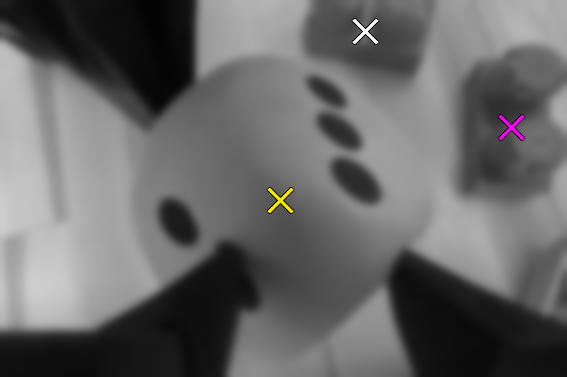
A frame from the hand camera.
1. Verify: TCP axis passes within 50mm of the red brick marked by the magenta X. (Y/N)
N
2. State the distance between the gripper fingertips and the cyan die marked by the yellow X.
27mm
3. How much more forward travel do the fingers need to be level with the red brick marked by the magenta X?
54mm
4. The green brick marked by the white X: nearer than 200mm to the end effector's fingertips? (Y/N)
Y
